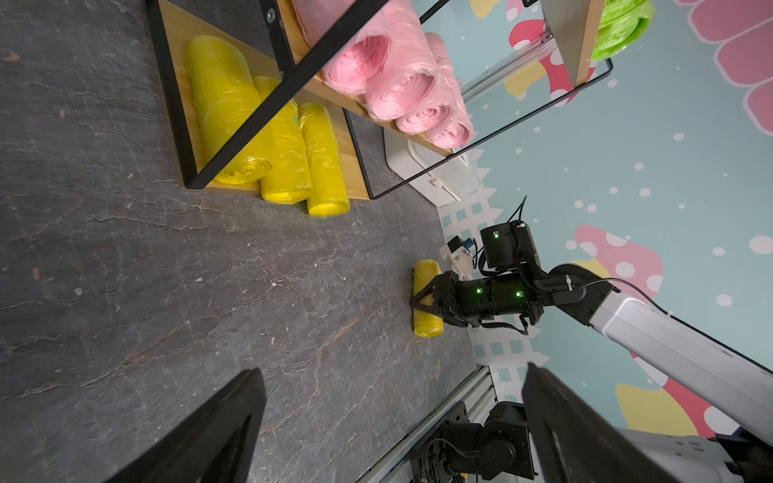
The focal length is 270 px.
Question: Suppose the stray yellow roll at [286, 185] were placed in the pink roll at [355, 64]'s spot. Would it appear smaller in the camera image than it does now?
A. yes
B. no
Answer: B. no

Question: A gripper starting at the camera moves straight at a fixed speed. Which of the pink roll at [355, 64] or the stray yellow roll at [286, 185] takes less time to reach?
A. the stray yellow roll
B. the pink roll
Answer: B. the pink roll

